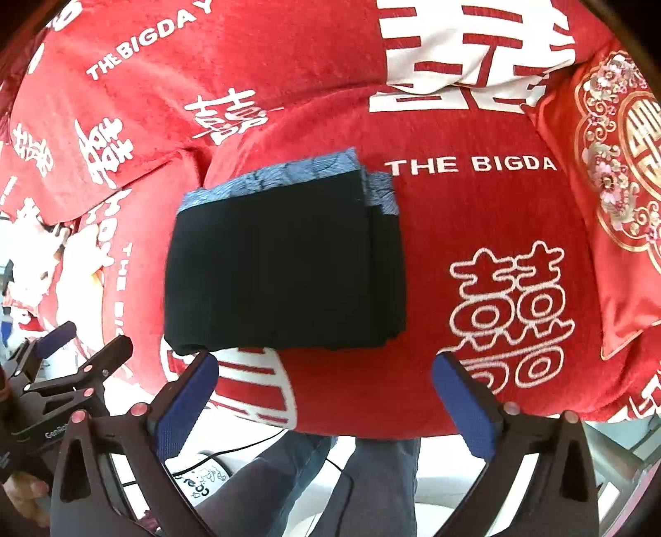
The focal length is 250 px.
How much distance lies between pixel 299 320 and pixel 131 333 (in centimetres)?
40.8

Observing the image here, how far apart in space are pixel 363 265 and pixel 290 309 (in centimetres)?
7.5

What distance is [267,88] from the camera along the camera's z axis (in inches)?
12.53

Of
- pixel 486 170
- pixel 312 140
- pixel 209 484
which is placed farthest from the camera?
pixel 209 484

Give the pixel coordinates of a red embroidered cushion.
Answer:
(620, 181)

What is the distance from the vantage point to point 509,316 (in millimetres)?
230

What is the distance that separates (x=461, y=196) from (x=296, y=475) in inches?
21.54

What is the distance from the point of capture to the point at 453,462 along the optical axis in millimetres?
686

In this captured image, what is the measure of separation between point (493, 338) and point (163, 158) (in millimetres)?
675

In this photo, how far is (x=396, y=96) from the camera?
1.071ft

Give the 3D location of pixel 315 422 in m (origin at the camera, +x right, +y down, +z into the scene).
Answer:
(-0.012, 0.188, 0.301)

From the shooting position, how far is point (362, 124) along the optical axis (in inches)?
12.96

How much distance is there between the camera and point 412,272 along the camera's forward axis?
27.0 centimetres

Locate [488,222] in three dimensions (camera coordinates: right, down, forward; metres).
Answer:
(0.195, -0.068, 0.252)

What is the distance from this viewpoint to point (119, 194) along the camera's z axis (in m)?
0.512

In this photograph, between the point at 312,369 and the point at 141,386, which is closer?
the point at 312,369

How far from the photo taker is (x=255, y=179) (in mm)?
270
